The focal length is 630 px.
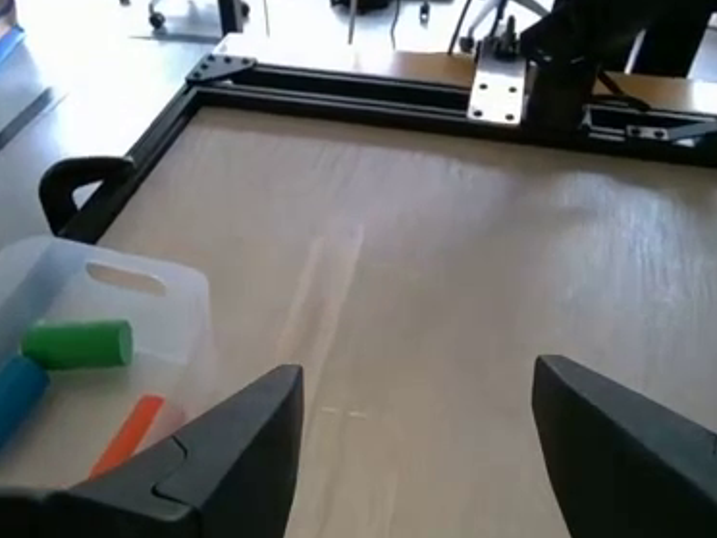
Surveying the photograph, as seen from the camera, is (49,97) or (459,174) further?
(49,97)

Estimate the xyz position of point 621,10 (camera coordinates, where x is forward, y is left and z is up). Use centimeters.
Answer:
(50.5, -21.0, 20.6)

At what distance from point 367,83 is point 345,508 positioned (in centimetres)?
45.5

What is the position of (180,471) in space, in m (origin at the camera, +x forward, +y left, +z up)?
(0.063, 0.018, -0.021)

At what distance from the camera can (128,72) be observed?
8.286ft

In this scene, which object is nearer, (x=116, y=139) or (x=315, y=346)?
(x=315, y=346)

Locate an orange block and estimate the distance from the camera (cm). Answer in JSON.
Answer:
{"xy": [126, 432], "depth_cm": 33.0}

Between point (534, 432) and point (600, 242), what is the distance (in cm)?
19.4

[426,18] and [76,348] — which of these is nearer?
[76,348]

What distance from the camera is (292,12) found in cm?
291.4

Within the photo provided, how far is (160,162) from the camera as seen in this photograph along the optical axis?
1.896 feet

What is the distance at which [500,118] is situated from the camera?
0.603 m

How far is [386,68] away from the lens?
691mm

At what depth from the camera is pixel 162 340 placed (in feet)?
1.288

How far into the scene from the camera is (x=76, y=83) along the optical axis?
96.79 inches

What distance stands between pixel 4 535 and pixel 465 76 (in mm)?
700

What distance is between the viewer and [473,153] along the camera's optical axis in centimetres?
59.3

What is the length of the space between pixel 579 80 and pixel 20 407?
51.0 centimetres
